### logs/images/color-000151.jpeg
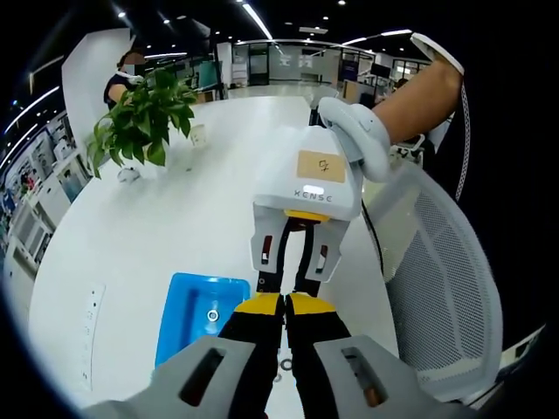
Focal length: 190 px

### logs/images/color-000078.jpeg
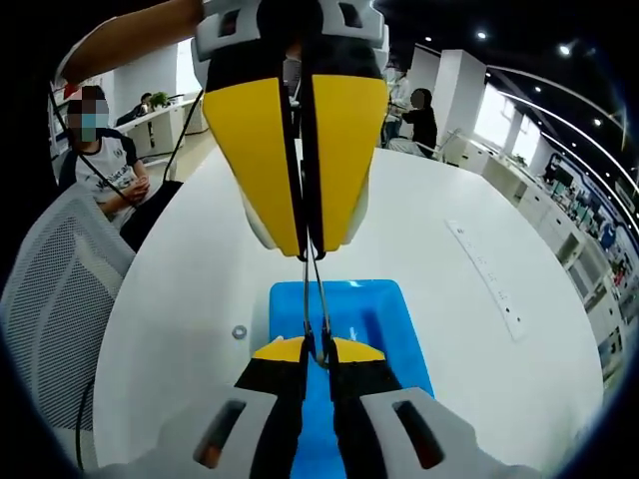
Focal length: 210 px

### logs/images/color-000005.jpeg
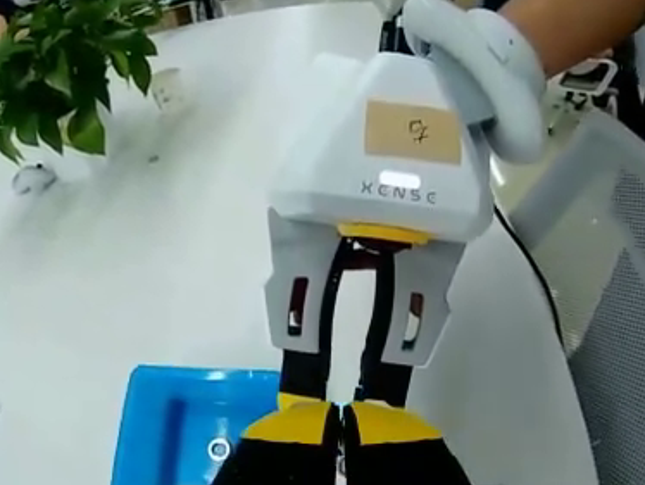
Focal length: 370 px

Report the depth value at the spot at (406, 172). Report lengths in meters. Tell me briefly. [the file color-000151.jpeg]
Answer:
0.297 m.
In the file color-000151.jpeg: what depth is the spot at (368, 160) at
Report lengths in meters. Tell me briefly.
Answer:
It's about 0.096 m away.
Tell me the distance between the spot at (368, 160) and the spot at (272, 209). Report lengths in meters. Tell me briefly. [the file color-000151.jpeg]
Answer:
It comes to 0.088 m.
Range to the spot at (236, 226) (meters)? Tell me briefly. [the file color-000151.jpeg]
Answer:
0.370 m from the camera.
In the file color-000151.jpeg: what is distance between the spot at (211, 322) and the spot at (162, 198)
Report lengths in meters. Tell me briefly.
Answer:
About 0.365 m apart.
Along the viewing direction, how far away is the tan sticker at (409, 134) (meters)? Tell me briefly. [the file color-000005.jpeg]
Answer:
That's 0.087 m.
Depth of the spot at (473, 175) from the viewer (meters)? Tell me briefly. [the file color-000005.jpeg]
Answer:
It's 0.086 m away.
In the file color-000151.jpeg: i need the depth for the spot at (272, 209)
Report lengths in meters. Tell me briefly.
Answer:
It's about 0.156 m away.
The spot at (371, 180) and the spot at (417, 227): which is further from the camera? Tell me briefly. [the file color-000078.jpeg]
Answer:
The spot at (371, 180) sits farther back.
